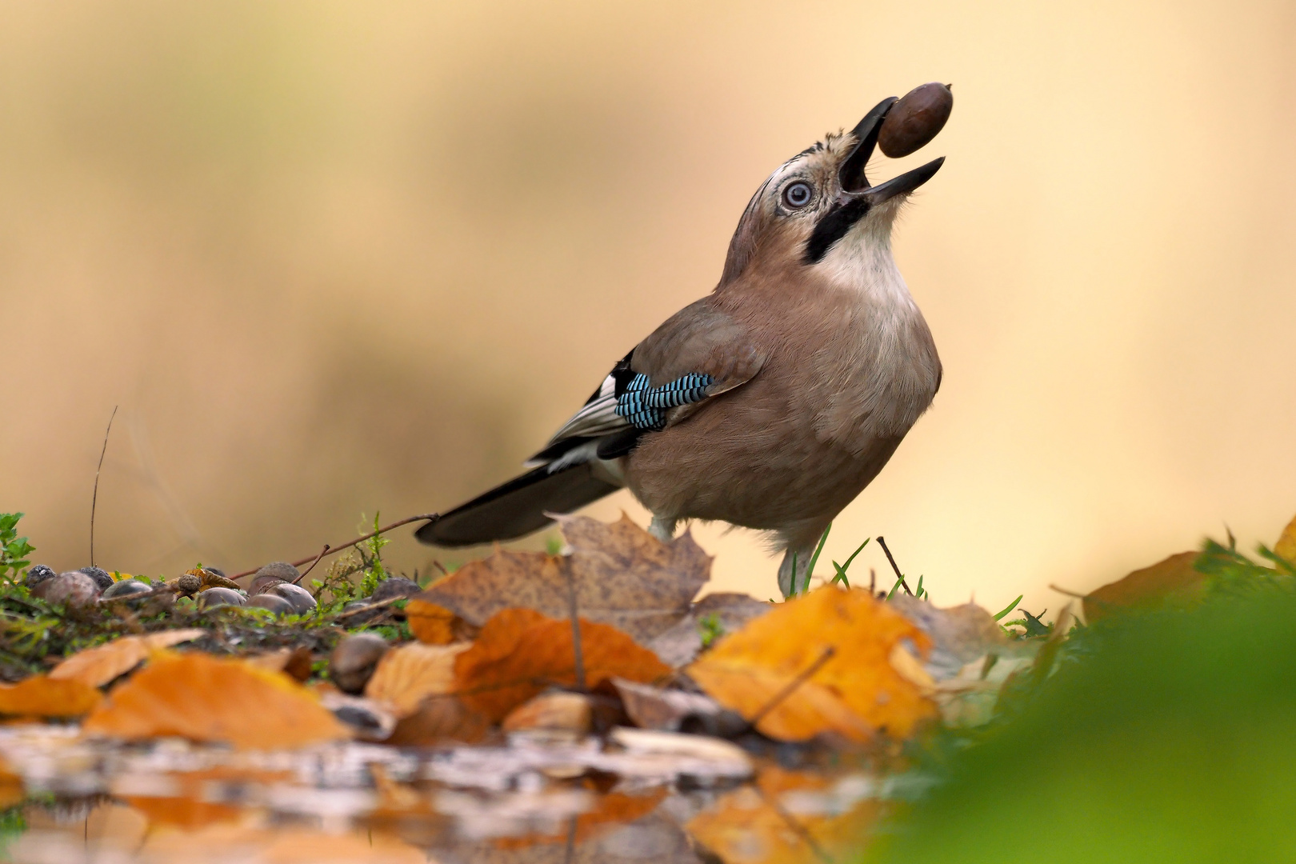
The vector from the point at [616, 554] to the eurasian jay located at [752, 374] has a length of 7.9 in.
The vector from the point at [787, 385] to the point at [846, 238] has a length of 3.0 in.
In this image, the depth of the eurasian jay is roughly 26.6 in.
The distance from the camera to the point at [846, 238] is 28.0 in.
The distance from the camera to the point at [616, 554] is 19.2 in.
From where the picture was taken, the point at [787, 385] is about 26.4 in away.
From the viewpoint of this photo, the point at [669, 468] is 27.6 in away.
